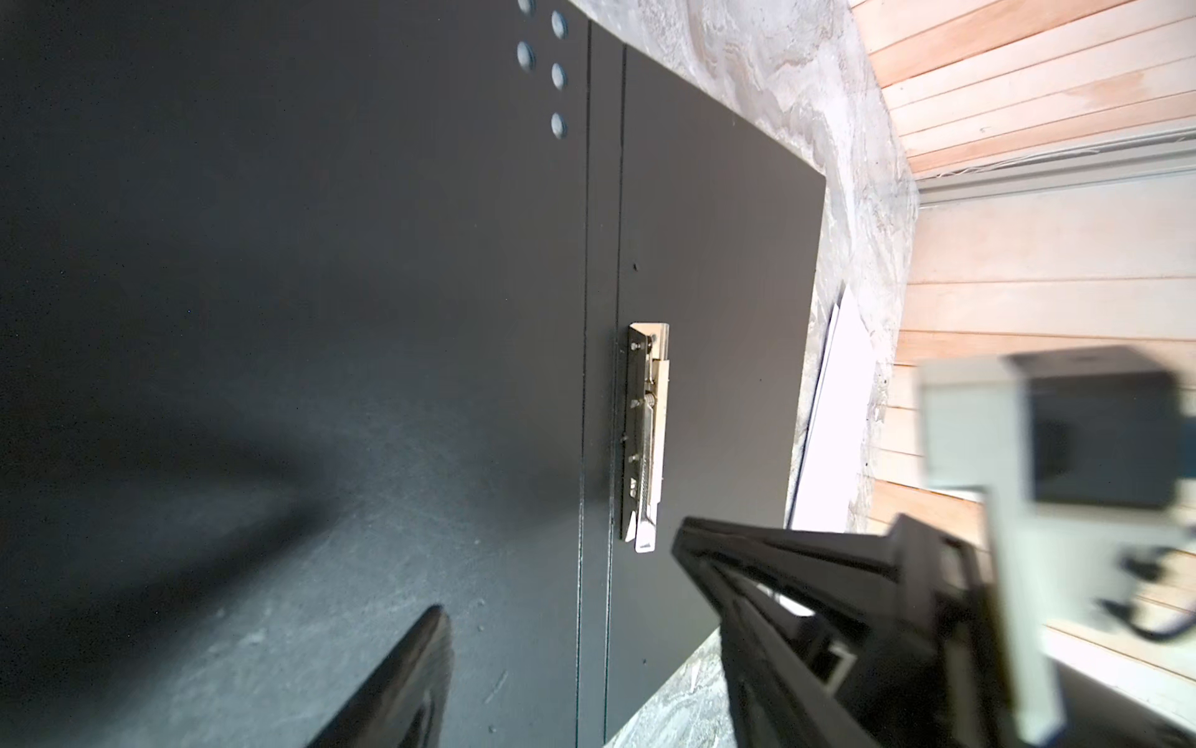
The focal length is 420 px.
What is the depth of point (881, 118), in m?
0.438
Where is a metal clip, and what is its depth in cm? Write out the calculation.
Position in the image: (650, 333)
Opposite edges: (639, 552), (650, 323)
Apparent span = √((650 - 639)² + (552 - 323)²) = 229 px
Actual span ≈ 10.8 cm
Distance = focal length · actual span / apparent span = 420 · 10.8 / 229 = 19.8 cm
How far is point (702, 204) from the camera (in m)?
0.221
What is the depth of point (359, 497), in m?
0.117
